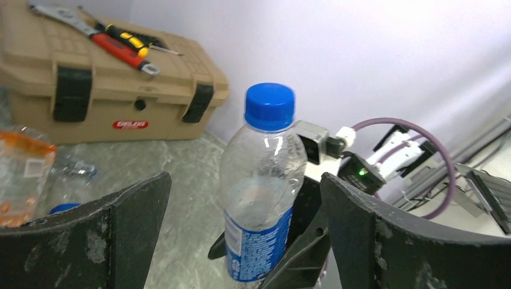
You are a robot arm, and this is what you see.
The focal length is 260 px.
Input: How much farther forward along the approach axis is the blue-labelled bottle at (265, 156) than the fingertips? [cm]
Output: Something like 1.6 centimetres.
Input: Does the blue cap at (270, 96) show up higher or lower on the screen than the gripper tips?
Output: In the image, the blue cap at (270, 96) appears higher than the gripper tips.
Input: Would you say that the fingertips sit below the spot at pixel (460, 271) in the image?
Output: No.
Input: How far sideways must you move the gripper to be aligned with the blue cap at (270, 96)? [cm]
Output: Looks like 1.5 centimetres to the right.
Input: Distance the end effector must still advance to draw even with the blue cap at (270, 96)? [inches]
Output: 1.5 inches.
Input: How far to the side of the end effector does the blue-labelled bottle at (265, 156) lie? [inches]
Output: Probably 0.5 inches to the right.
